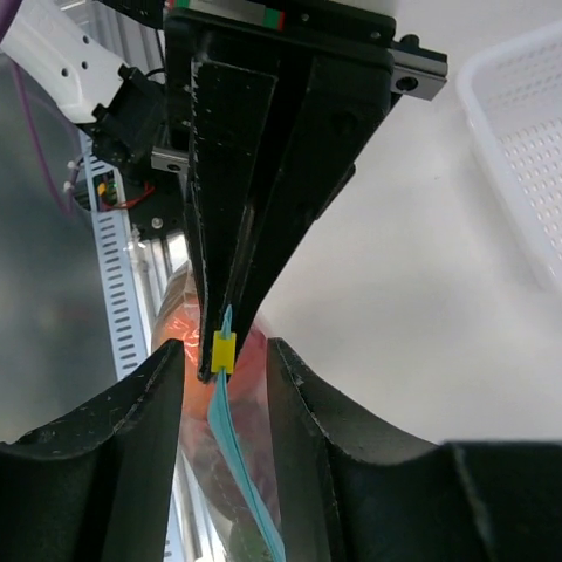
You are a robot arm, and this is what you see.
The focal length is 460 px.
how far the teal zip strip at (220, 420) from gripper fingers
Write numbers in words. Four centimetres.
